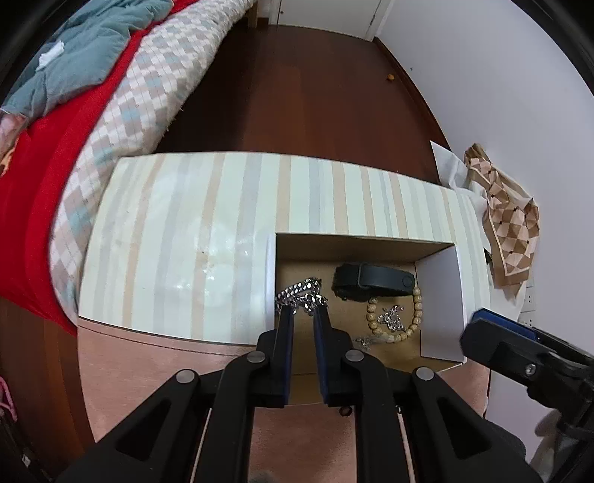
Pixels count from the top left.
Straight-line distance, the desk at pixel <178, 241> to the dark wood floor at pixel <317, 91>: 1133 mm.
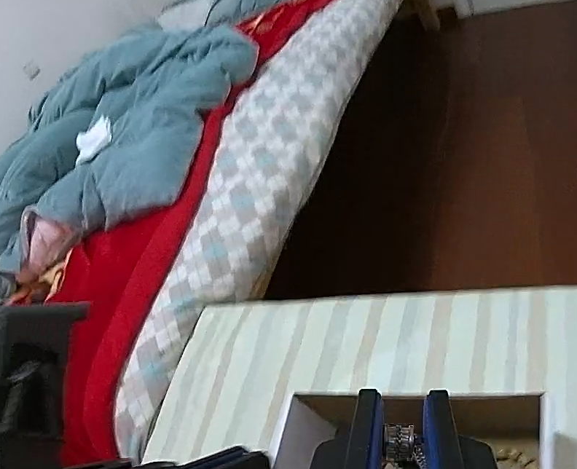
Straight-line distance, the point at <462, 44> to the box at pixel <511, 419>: 1895 mm.
